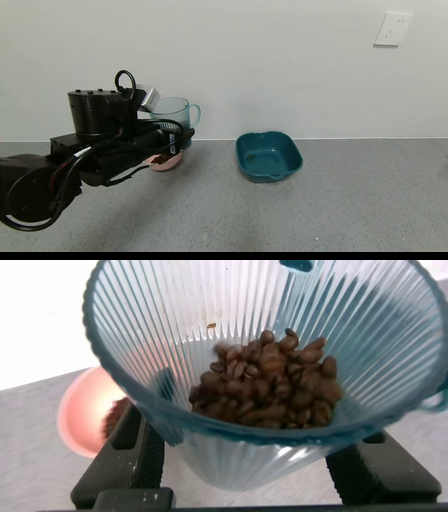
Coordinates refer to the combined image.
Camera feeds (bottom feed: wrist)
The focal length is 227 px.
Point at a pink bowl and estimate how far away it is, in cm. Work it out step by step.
Pixel: (80, 410)
Opposite edges: (63, 397), (104, 417)
Size in pixels = √((104 − 63)² + (417 − 397)²) = 46 px
Real size ≈ 6.3 cm
Depth = focal length × real size / size in pixels = 227 × 6.3 / 46 = 31.1 cm
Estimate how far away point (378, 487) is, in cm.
6.8
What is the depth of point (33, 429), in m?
0.37
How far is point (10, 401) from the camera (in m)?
0.40
